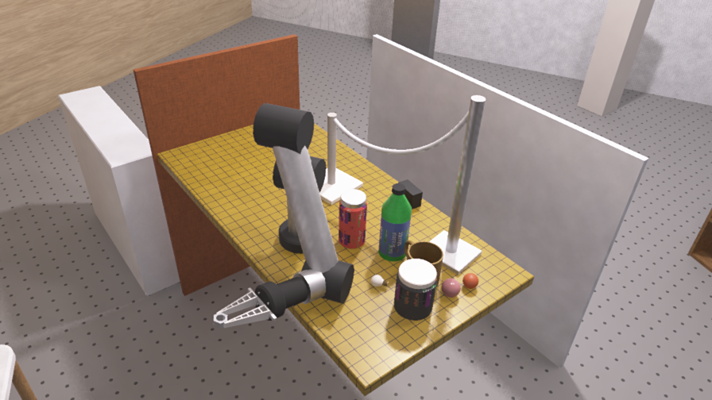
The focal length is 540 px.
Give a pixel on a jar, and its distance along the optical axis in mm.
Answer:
(352, 219), 1281 mm

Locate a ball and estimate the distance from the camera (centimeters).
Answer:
[450, 287], 119.4 centimeters

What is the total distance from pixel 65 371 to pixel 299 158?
1233 millimetres

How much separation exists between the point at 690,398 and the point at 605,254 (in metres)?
0.652

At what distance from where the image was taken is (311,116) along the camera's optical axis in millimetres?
1103

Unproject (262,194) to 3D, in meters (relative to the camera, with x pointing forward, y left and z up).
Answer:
(1.516, 0.261, 0.014)

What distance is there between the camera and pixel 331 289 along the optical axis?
1.141 m

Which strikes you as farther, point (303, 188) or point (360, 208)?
point (360, 208)

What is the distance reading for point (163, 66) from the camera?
154.9 centimetres

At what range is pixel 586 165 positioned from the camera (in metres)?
1.473

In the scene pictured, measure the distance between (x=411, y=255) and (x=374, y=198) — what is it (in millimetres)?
303

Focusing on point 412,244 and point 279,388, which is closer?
point 412,244

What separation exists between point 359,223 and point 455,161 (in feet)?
2.314

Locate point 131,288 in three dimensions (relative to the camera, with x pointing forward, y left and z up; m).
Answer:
(2.054, 0.851, -0.336)

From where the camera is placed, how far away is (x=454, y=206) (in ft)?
4.076

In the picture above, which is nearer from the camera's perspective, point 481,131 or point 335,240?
point 335,240

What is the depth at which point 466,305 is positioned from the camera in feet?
3.942

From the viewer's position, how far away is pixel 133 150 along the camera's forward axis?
1.766m

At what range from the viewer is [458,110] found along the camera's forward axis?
1786mm
